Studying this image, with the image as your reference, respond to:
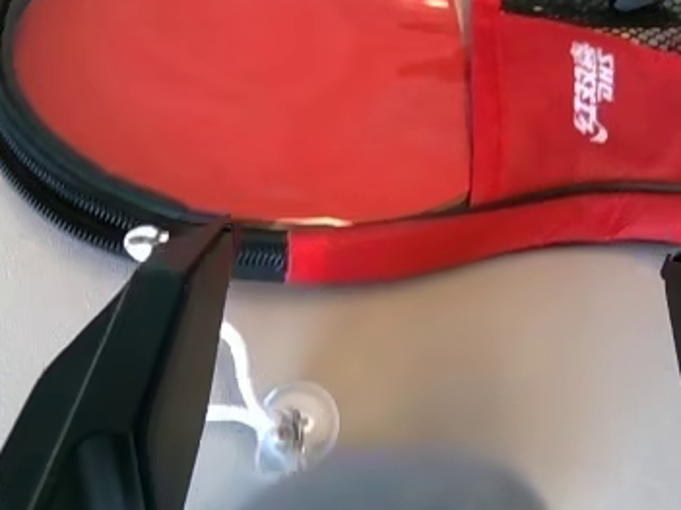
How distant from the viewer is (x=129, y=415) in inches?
3.21

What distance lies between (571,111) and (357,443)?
0.406ft

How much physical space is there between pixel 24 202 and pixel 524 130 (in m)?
0.155

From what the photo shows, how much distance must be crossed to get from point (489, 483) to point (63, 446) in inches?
6.16

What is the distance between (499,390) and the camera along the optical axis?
8.79 inches

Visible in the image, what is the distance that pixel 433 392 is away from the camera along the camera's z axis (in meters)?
0.221

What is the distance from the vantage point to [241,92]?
248mm

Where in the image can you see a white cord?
(243, 367)

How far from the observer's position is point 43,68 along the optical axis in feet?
0.799

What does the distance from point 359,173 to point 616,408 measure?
104 millimetres

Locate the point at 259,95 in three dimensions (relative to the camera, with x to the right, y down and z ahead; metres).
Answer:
(-0.026, -0.051, 0.248)

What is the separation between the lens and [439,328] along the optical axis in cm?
23.0

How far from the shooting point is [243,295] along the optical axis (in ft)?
0.750

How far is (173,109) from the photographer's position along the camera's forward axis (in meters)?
0.243

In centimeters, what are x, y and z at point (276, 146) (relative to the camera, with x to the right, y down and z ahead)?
(-1.9, -3.4, 24.0)
